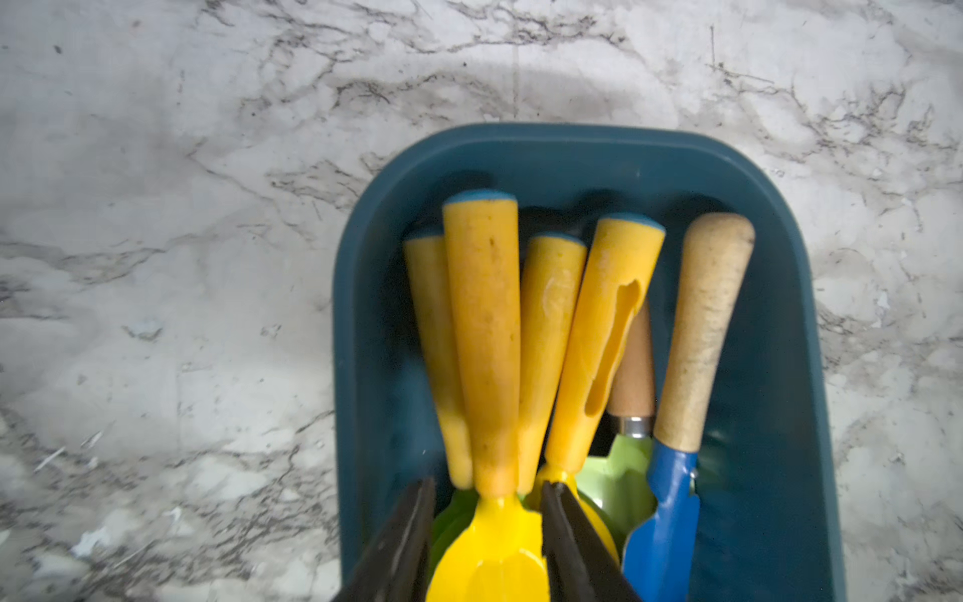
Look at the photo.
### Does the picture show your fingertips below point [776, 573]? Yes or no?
No

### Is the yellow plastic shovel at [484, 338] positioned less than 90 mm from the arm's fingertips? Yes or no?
Yes

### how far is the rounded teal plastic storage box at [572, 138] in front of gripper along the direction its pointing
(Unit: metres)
0.058

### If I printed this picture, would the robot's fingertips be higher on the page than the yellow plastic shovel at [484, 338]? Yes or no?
No

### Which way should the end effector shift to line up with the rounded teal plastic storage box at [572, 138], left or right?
right

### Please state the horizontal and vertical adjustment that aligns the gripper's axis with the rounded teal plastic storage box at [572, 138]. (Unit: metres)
right: 0.028 and up: 0.084

